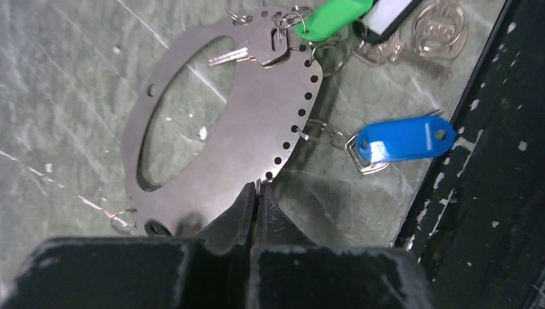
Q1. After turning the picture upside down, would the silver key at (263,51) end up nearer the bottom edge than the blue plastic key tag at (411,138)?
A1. Yes.

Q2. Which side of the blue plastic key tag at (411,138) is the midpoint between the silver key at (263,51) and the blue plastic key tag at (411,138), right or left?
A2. Left.

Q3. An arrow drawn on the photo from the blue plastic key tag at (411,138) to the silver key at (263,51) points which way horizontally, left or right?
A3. Left.

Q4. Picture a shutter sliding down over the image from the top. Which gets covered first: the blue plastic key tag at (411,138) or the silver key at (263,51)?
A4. The silver key.

